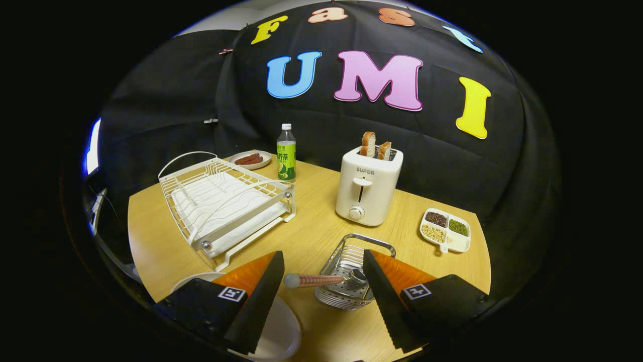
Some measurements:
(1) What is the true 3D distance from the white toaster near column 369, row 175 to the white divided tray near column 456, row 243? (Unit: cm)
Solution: Just about 29.4 centimetres.
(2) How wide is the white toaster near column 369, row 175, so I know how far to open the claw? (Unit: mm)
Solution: Approximately 116 millimetres.
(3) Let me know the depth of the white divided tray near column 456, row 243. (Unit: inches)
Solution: Roughly 11.0 inches.
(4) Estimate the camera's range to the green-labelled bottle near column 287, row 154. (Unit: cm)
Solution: It's 47.5 centimetres away.
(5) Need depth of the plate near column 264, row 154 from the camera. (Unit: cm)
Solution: Approximately 72.7 centimetres.
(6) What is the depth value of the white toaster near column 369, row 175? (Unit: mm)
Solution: 309 millimetres from the camera.
